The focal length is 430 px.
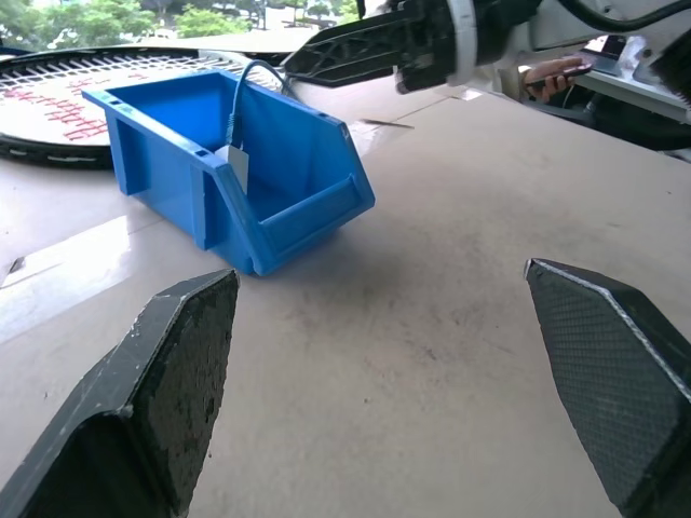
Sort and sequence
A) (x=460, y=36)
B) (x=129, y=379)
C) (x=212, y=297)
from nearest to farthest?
(x=129, y=379) → (x=212, y=297) → (x=460, y=36)

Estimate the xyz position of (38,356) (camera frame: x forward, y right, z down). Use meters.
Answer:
(0.220, -0.160, 0.050)

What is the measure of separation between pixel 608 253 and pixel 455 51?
0.776ft

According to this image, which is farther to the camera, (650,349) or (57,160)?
(57,160)

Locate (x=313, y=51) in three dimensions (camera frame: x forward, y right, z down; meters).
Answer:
(0.269, -0.020, -0.133)

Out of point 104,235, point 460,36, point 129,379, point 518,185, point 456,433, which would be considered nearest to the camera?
point 129,379

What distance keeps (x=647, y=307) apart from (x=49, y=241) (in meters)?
0.339

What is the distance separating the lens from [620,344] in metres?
0.069

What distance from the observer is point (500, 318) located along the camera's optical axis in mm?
287

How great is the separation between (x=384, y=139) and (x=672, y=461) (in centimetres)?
48.9

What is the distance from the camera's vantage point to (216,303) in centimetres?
8.8

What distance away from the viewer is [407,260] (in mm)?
328

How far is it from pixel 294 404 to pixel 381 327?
0.258ft

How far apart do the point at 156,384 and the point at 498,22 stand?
11.20 inches

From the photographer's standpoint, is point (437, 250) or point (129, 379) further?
point (437, 250)

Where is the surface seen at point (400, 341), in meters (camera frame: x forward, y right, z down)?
(0.263, 0.033, 0.050)

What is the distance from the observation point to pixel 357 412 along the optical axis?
218 millimetres

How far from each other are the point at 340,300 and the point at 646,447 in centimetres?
22.7

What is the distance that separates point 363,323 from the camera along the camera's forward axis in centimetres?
27.1

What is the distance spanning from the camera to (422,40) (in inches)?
10.41

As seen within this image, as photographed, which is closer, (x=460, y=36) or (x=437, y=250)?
(x=460, y=36)

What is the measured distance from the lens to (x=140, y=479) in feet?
0.202

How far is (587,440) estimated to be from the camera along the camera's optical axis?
3.07 inches
